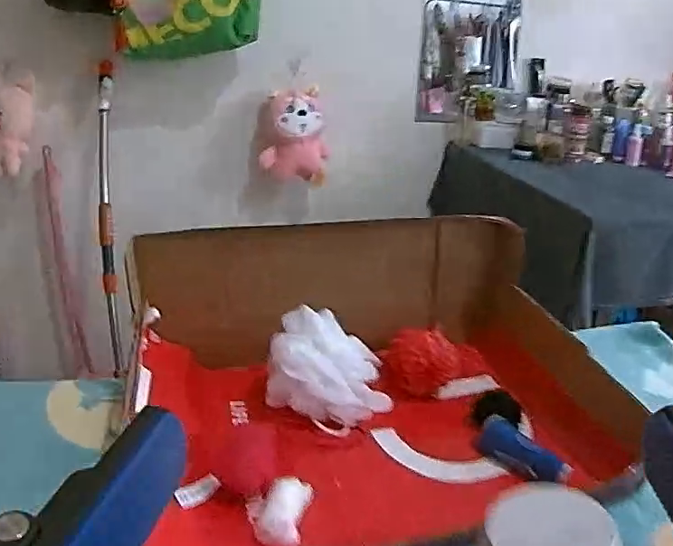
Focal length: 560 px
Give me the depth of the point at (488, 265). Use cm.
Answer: 53.8 centimeters
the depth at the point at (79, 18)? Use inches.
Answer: 46.1 inches
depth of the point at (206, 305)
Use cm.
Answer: 49.3 centimeters
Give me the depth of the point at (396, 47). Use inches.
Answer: 53.7 inches
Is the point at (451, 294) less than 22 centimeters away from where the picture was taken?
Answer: no
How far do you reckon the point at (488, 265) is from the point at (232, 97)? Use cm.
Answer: 100.1 centimeters
